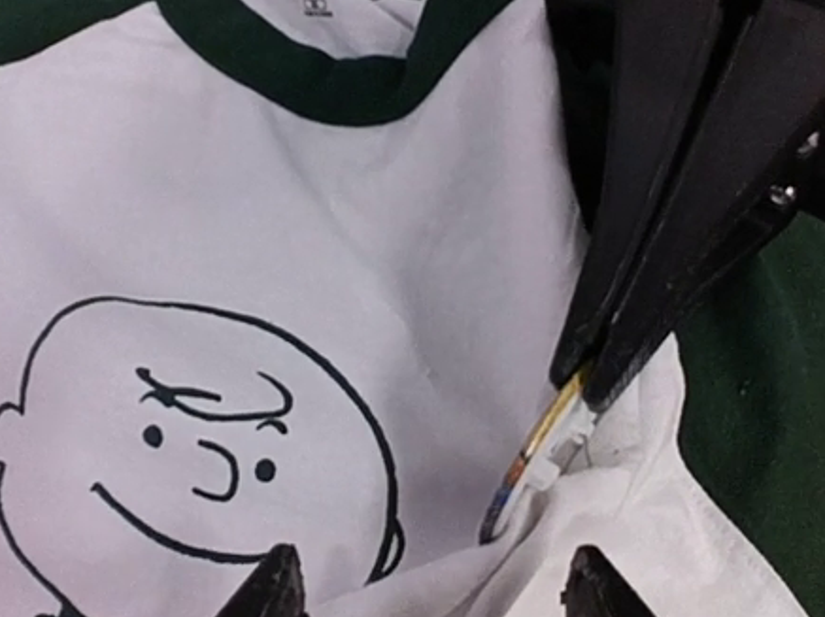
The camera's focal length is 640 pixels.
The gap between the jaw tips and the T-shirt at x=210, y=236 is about 0.104 m.
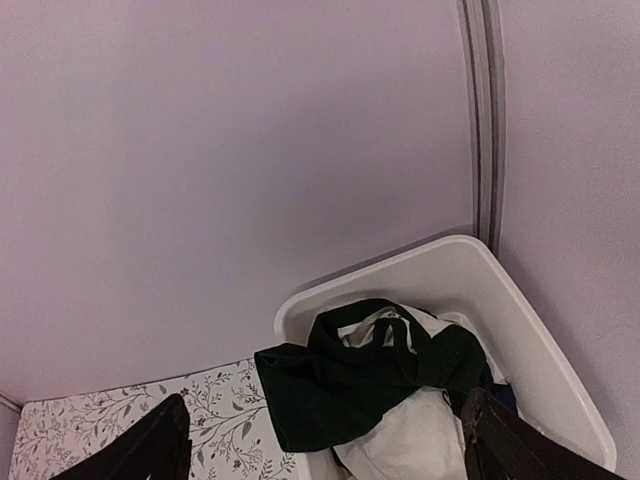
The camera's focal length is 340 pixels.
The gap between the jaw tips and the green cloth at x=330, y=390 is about 0.261 m.
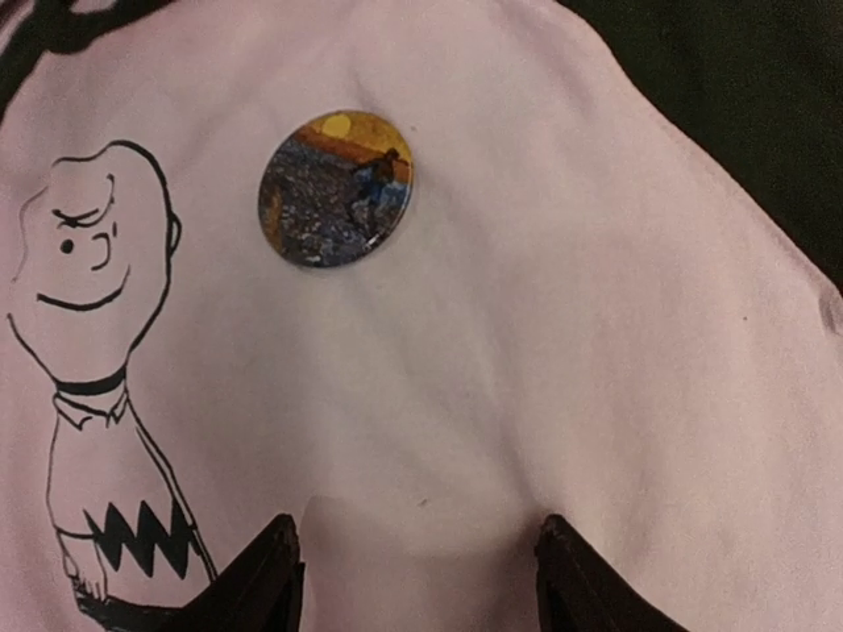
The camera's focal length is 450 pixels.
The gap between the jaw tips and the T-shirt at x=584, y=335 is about 0.060 m.
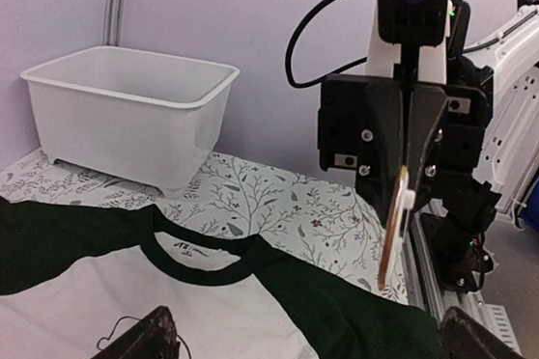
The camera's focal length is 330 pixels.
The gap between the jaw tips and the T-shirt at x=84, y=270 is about 0.355 m.
